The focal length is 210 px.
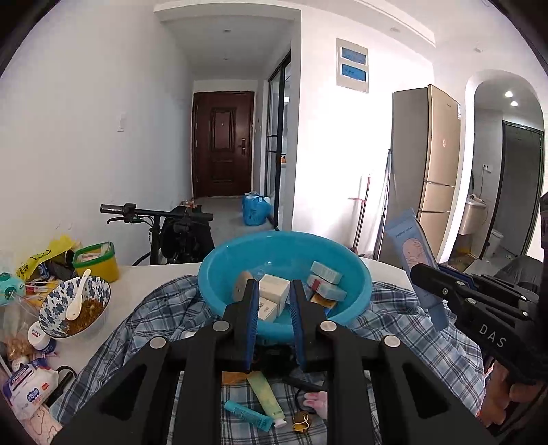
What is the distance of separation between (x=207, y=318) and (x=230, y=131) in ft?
13.271

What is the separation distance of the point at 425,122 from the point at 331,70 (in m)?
0.870

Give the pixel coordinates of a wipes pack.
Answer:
(28, 389)

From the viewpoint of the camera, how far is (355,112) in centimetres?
147.4

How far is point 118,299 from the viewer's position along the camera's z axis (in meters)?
0.398

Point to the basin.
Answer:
[356,294]

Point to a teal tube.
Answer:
[247, 416]

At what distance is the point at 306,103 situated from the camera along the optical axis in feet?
4.569

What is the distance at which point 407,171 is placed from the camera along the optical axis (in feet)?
4.963

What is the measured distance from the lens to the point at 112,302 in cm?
38.6

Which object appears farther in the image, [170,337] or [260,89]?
[260,89]

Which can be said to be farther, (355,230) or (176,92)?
(176,92)

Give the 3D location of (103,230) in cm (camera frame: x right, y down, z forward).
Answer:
(-95.4, -0.4, 89.7)

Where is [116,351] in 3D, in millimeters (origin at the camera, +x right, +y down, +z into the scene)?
(-276, 211, 245)

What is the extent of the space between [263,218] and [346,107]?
187.0 centimetres

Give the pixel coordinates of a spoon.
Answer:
(74, 305)

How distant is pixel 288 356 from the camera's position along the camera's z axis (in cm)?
28.6

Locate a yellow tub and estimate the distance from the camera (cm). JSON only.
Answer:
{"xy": [96, 258], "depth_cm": 39.9}

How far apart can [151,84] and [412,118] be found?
2295 mm

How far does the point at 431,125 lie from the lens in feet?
3.696

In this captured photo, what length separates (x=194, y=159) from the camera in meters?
3.796

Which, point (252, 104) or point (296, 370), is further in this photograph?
point (252, 104)

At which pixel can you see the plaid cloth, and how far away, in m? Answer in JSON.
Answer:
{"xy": [154, 318], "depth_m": 0.337}
